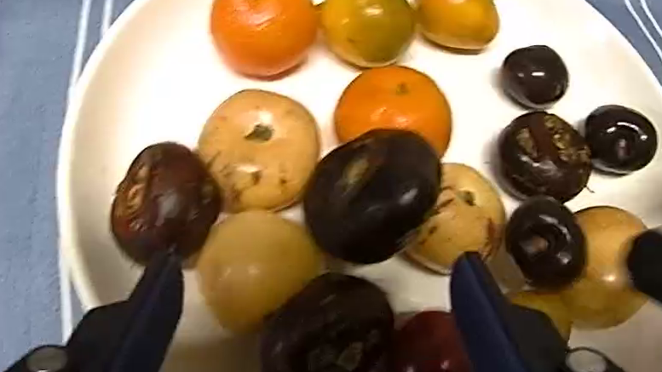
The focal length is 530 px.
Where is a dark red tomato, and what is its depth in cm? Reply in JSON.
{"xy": [425, 362], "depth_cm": 13.9}
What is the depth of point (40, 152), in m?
0.198
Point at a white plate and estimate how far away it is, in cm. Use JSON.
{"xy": [155, 77], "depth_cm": 20.6}
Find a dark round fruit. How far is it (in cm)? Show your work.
Location: (373, 188)
Edge pixels: (325, 251), (416, 134)
Size in the image = sqrt((416 - 325)**2 + (251 - 134)**2) = 148 px
True size ~ 4.3 cm
Distance = focal length * true size / size in the image = 530 * 4.3 / 148 = 15.4 cm
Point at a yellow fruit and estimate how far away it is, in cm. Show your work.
Location: (364, 15)
Edge pixels: (320, 22), (413, 22)
Size in the image = 413 - 320 = 93 px
True size ~ 3.9 cm
Distance = focal length * true size / size in the image = 530 * 3.9 / 93 = 22.2 cm
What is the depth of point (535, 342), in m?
0.082
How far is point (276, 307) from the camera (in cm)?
14.4
